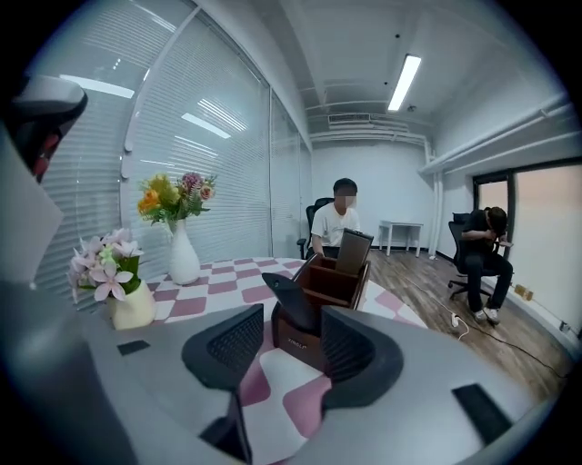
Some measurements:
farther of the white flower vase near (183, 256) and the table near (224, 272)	the table
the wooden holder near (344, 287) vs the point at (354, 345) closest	the point at (354, 345)
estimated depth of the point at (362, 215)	3010 millimetres
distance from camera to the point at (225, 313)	80 millimetres
